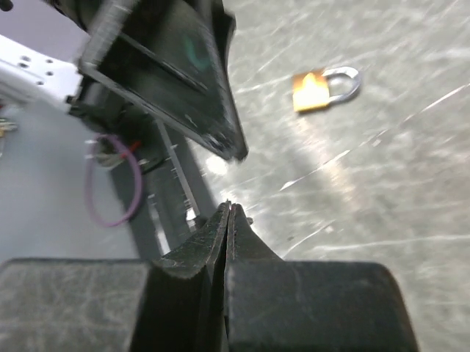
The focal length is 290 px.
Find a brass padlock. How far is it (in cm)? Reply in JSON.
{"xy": [311, 95], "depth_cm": 44.8}
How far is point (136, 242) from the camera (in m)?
0.486
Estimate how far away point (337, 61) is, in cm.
46.7
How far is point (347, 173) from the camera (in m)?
0.412
